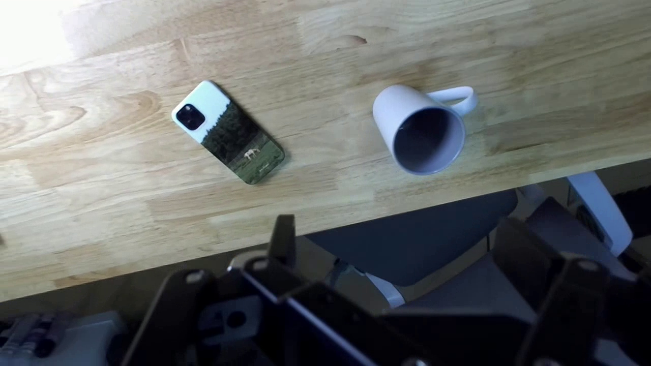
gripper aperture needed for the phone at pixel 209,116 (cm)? 7.3 centimetres or so.
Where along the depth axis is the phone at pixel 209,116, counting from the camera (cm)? I'd estimate 49.0 centimetres.
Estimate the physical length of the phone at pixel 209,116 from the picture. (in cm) Roughly 14.6 centimetres.
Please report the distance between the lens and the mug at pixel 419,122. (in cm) It's about 52.0 centimetres away.
